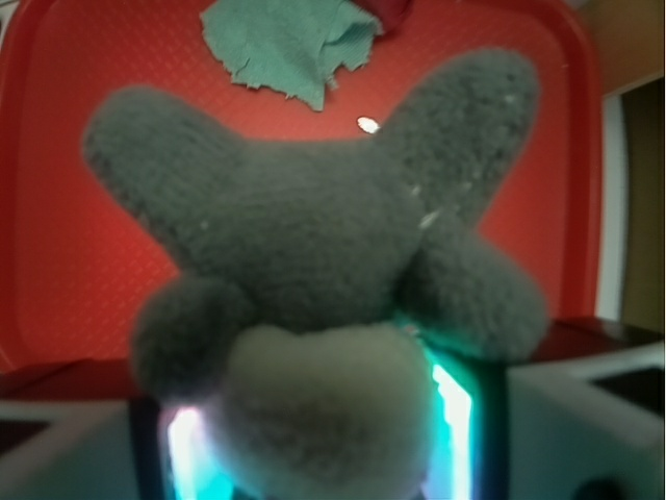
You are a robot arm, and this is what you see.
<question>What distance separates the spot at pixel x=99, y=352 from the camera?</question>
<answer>208 millimeters</answer>
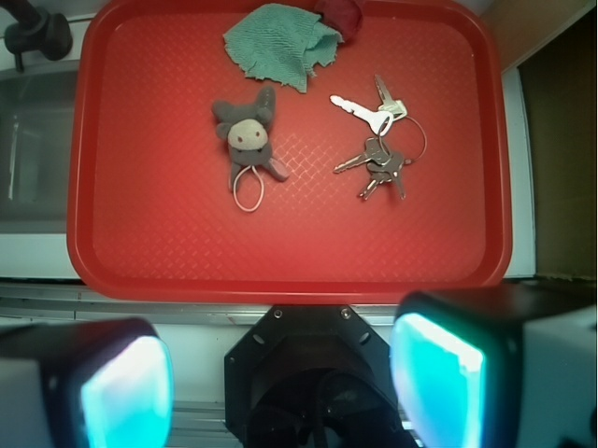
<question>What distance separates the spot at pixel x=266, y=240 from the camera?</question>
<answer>278 millimeters</answer>
